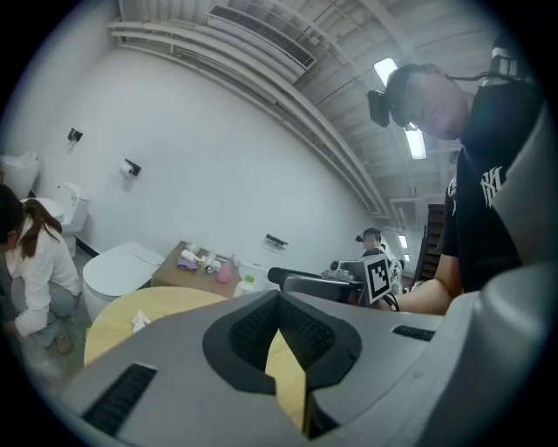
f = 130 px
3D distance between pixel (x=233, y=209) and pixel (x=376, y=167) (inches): 83.4
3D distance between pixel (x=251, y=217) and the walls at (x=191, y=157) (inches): 32.4
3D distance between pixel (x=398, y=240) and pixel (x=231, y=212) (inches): 190.0
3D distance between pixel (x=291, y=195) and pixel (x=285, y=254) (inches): 28.5
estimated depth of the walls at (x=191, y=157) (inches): 39.7
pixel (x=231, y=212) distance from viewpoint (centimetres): 124.9
